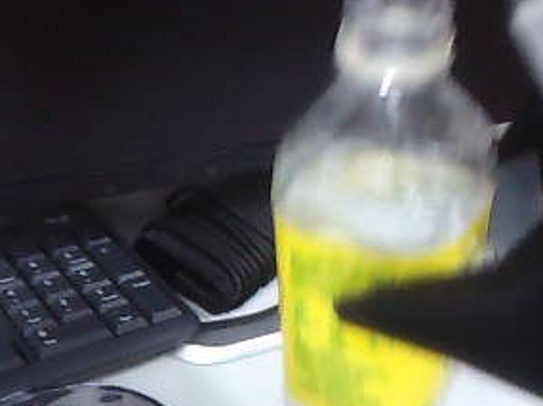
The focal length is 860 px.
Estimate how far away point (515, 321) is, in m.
0.241
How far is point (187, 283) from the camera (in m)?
0.473
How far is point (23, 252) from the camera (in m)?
0.462
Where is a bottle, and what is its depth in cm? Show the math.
Location: (385, 168)
Endpoints: (273, 191), (483, 228)
Span in the image = √((483 − 273)² + (228 − 191)²) = 213 px
Actual span ≈ 6.4 cm
Distance = focal length × actual span ÷ span in the image = 860 × 6.4 ÷ 213 = 25.8 cm
